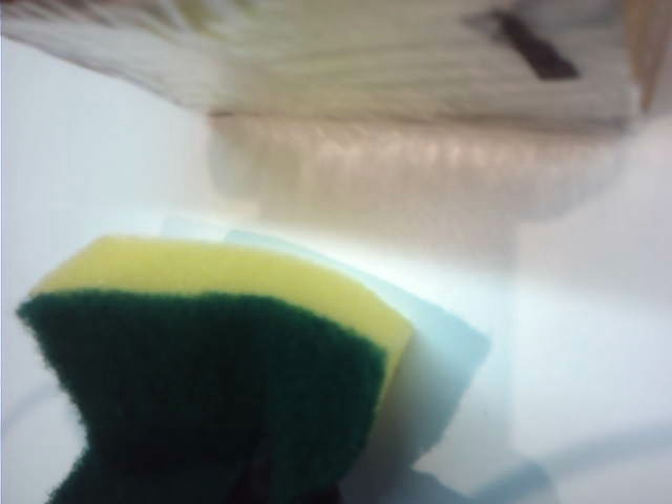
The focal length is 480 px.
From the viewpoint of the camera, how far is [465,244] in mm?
73

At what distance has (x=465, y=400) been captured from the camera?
0.074 metres

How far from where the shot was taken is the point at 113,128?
123 millimetres

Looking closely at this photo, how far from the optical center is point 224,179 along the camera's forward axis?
101mm

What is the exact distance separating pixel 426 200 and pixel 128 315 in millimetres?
57

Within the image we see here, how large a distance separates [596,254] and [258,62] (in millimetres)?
51

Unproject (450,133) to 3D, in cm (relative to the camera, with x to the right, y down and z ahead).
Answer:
(1.7, -1.8, 7.3)

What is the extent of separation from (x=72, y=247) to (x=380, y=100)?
0.354ft

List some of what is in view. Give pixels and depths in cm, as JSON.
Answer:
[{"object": "sponge", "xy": [209, 358], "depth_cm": 8.5}]

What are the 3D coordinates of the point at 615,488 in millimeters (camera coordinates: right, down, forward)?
(36, 32, 63)

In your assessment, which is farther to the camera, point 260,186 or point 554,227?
point 260,186

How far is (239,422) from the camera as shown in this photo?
0.273 feet

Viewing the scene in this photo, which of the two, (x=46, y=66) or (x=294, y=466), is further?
(x=46, y=66)

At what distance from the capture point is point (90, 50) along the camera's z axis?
72 millimetres

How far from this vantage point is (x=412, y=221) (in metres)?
0.077

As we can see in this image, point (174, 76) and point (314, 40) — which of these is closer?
point (314, 40)

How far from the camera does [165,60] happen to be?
7.0 centimetres
